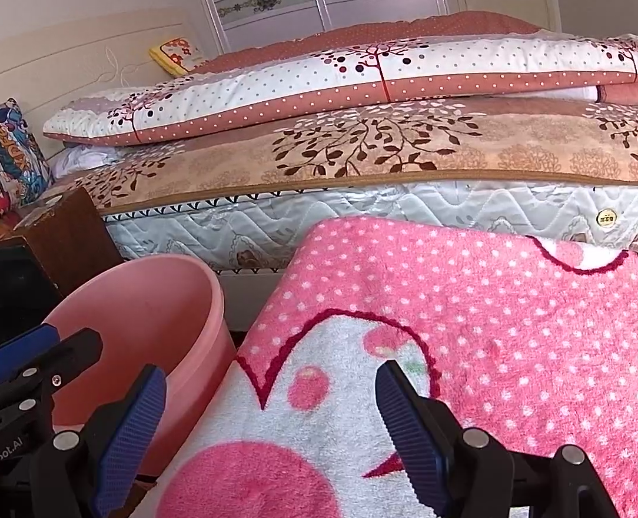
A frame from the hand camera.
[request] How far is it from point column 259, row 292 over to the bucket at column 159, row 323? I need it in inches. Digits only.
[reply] 12.8
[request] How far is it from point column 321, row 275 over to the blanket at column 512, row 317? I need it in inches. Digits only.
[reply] 6.4
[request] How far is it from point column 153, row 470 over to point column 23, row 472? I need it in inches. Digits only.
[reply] 9.7
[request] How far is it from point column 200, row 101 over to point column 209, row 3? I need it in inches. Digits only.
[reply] 88.9
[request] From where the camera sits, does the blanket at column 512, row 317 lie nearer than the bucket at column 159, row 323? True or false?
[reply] True
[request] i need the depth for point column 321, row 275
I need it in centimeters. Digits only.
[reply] 31.0
